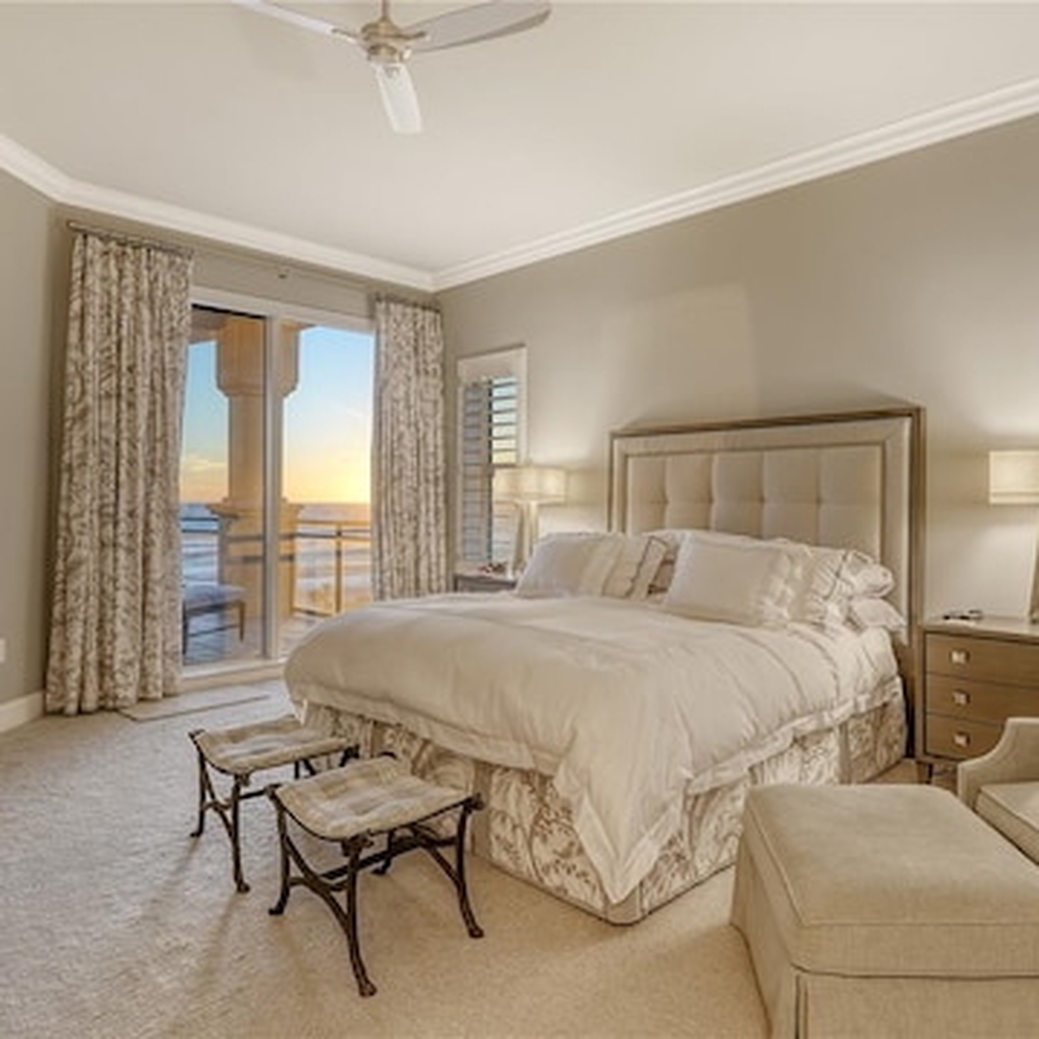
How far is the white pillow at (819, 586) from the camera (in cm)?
337.0
